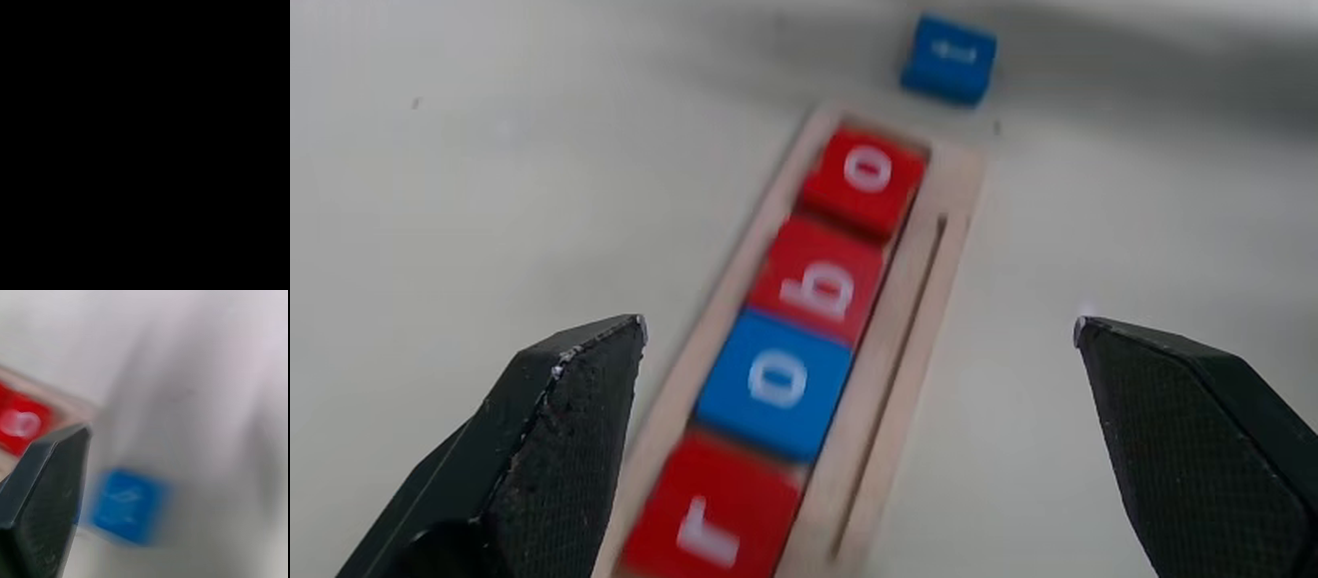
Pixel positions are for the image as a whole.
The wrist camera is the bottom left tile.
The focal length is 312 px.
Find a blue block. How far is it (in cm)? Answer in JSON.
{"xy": [127, 506], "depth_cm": 14.1}
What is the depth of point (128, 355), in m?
0.186
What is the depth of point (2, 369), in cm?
19.1
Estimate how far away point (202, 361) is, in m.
0.175
